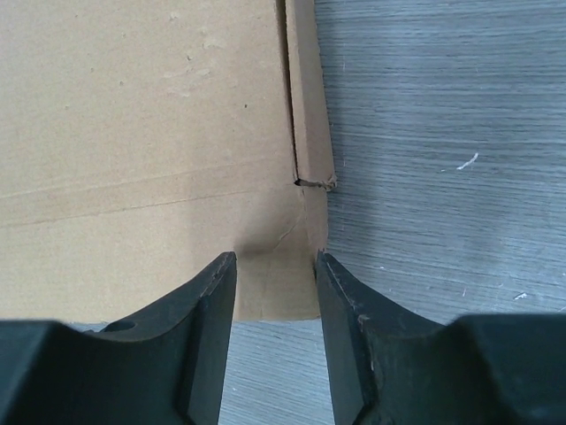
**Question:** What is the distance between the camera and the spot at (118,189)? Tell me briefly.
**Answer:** Depth: 17.9 centimetres.

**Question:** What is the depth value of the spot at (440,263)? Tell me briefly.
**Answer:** Somewhere near 18.5 centimetres.

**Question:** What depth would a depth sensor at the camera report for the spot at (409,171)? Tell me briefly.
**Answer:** About 18.9 centimetres from the camera.

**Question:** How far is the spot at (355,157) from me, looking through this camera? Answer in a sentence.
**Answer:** That's 19.8 centimetres.

